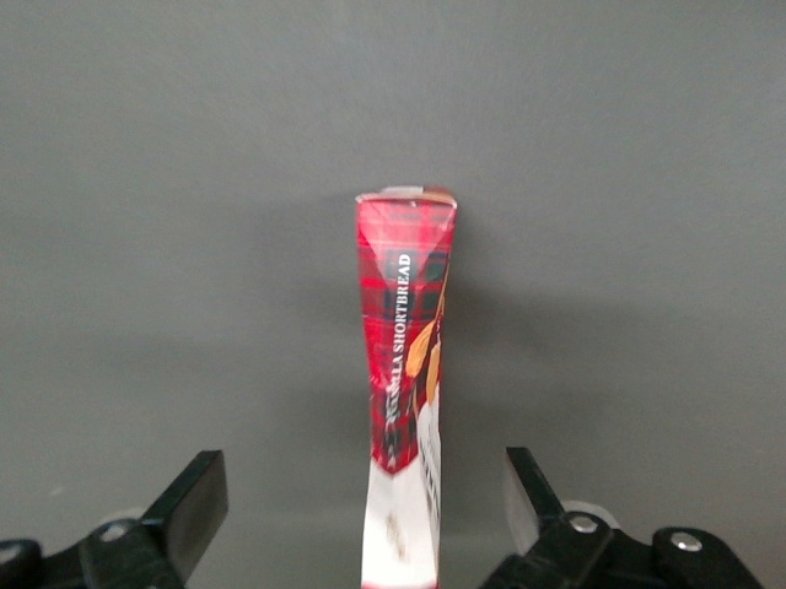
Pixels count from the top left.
Compute the left/right, up/down and forward/back components of the move to the box @ column 408, row 356, in the hand frame. (in centimetres) Just the number. Use signs: + is right and up and forward.
(+1.7, +2.2, +4.4)
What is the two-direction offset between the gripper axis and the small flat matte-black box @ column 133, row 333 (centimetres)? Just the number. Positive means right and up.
Not visible
